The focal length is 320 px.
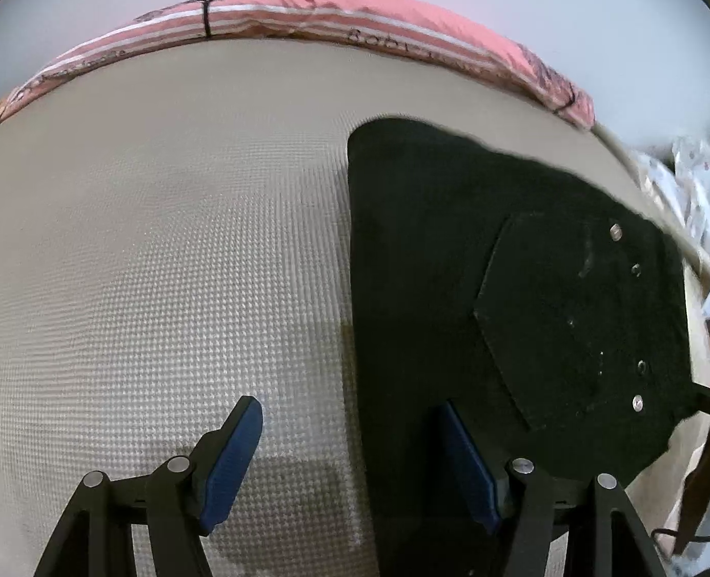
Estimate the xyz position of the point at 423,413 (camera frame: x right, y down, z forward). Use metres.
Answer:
(0.026, 0.046, 0.110)

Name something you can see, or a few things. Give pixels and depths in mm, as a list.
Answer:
- beige textured mattress (143, 279): 137 mm

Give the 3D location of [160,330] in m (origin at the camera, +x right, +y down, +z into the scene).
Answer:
(-0.092, 0.018, 0.127)

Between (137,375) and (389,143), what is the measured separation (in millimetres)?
174

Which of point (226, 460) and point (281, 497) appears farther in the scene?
point (281, 497)

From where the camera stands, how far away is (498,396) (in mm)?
118

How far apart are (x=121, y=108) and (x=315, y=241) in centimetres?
25.6

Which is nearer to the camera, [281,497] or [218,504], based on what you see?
[218,504]

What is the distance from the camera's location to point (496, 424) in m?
0.112

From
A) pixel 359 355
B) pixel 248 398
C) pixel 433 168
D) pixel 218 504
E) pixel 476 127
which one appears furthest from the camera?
pixel 476 127

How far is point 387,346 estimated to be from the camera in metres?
0.122

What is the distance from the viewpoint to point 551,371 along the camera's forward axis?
12.9 cm

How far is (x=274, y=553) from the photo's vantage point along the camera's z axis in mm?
92

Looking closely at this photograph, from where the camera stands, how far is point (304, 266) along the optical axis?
0.526ft

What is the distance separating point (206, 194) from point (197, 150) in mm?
50

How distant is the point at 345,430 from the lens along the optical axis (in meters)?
0.126

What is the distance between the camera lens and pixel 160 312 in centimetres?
13.1

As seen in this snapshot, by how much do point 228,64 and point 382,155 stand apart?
25.8cm
